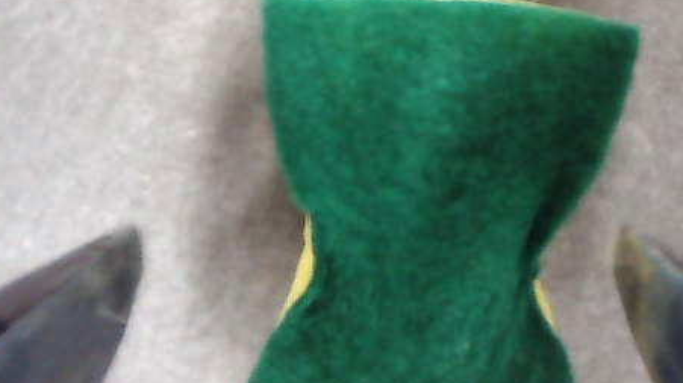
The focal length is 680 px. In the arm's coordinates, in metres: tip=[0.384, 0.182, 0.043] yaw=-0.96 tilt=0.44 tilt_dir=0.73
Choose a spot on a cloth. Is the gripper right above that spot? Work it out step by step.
Cloth: pixel (438, 202)
Where the gripper would land: (387, 274)
Gap right in the picture ≈ 0.009 m
Gap up in the picture ≈ 0.013 m
Picture right, in the arm's axes = (cos(yaw), sin(yaw)) = (cos(-0.96), sin(-0.96)) = (0.574, -0.819)
Picture up, in the arm's axes = (-sin(yaw), cos(yaw)) = (0.819, 0.574)
Move = gap right · picture right + gap up · picture up = 0.009 · (0.574, -0.819) + 0.013 · (0.819, 0.574) = (0.016, 0.000) m
Target = tip + move = (0.384, 0.182) + (0.016, 0.000) = (0.400, 0.182) m
Length of the move = √(0.016² + 0.000²) = 0.016 m
Lined up (within 0.02 m)? 0.016 < 0.02, so yes
